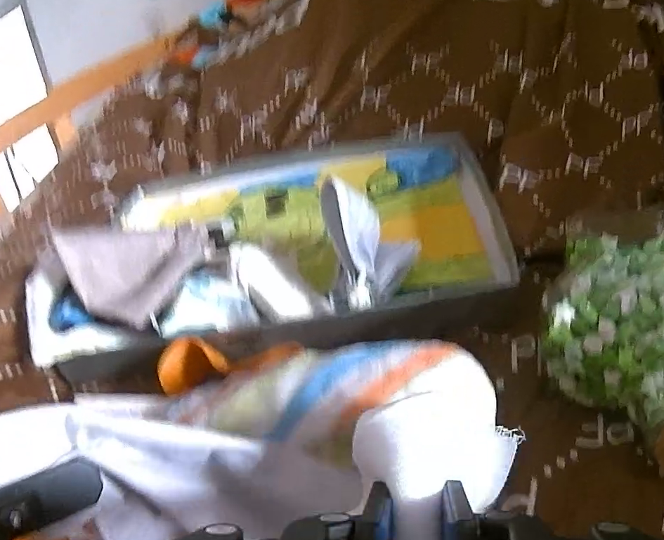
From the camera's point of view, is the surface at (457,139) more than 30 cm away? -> Yes
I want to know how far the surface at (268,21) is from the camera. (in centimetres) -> About 73.8 cm
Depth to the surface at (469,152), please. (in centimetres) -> About 47.6 cm
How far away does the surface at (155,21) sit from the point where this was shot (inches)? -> About 48.3 in
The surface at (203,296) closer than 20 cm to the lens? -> No
